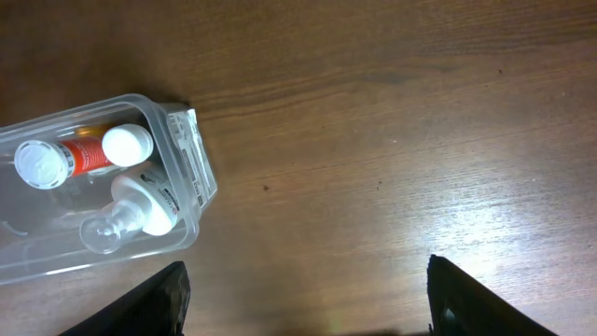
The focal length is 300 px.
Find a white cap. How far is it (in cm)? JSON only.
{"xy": [127, 141], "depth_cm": 21.9}
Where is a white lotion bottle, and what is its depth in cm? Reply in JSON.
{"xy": [144, 210], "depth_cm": 24.1}
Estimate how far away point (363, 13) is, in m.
0.290
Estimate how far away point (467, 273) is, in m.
0.351
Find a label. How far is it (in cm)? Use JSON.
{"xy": [86, 154], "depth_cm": 22.0}
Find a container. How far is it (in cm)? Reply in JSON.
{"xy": [44, 250], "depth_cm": 38.9}
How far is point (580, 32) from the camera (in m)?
0.280
